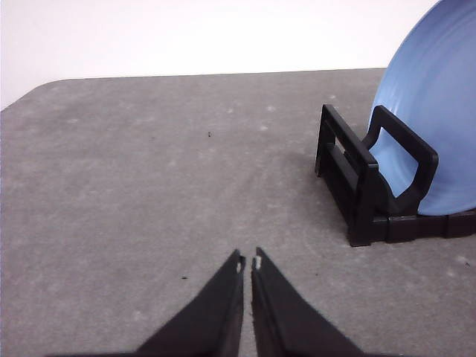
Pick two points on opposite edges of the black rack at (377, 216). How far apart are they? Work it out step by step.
Physical size ≈ 12.1 cm
Opposite edges: (388, 110), (400, 241)
Size in pixels = √((400 − 388)² + (241 − 110)²) = 132 px
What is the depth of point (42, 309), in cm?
24.0
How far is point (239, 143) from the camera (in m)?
0.443
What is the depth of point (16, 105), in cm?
58.1
